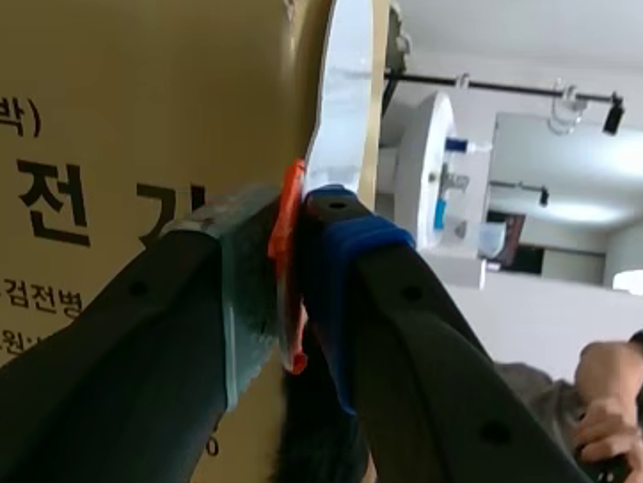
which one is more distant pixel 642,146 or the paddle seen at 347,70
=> Pixel 642,146
